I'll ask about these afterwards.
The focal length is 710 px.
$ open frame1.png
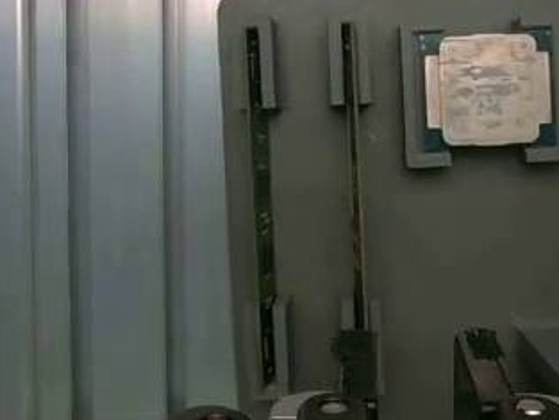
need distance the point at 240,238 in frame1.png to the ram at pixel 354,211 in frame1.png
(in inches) approximately 1.9 inches
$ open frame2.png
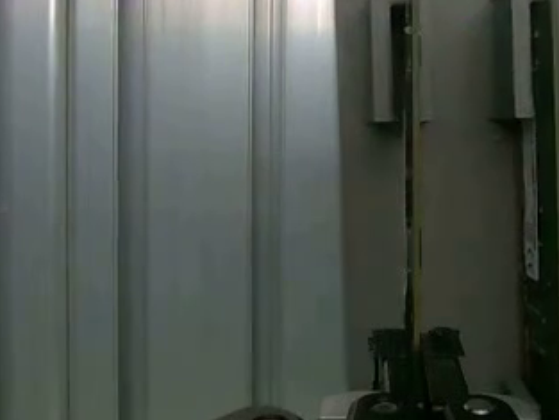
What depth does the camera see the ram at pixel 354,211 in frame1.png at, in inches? approximately 11.0 inches
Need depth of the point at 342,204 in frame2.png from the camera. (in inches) approximately 8.1 inches
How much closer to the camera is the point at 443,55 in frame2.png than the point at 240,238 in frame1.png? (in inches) 3.9 inches
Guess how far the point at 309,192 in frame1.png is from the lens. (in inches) approximately 11.3 inches
